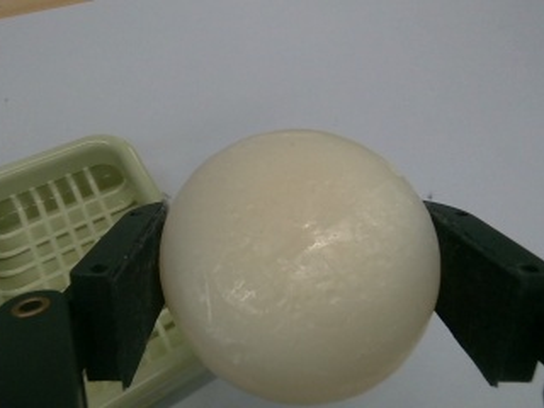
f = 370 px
The distance between the lens and the spot at 534,28 is 34.7 cm.
Measured from the camera, the spot at 330,191 is 7.8 cm away.
Looking through the camera, the spot at 12,135 is about 21.2 cm away.
In this image, the depth of the spot at 522,257 is roughly 7.3 cm.
The z-distance from the camera to the spot at 369,51 is 29.8 cm.
Seen from the camera, the spot at 335,289 lies at a depth of 7.0 cm.
From the viewpoint of this photo, the spot at 194,266 is 7.4 cm away.
